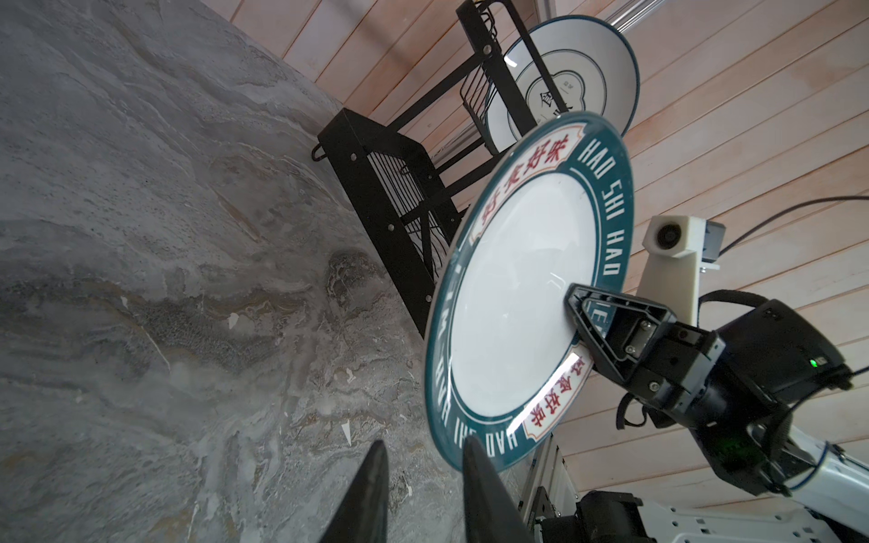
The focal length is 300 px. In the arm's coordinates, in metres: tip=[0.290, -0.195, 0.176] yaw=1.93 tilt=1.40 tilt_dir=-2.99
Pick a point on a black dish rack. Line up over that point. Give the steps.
Black dish rack: at (412, 213)
Spot straight below the gripper: (185, 538)
Error right in the image ≈ 0.064 m
Error up in the image ≈ 0.293 m
Image right, in the arm's axes = (cos(yaw), sin(yaw)) = (cos(1.93), sin(1.93)) = (-0.352, 0.936)
Image up, in the arm's axes = (-sin(yaw), cos(yaw)) = (-0.936, -0.352)
Move = error right × image right + error up × image up = 0.064 × (-0.352, 0.936) + 0.293 × (-0.936, -0.352) = (-0.297, -0.043) m
Goal = tip + move = (0.290, -0.195) + (-0.297, -0.043) = (-0.007, -0.238) m
Length of the move = √((-0.297)² + (-0.043)²) = 0.300 m
Lined up before moving (within 0.02 m)? 0.300 ≥ 0.02, so no
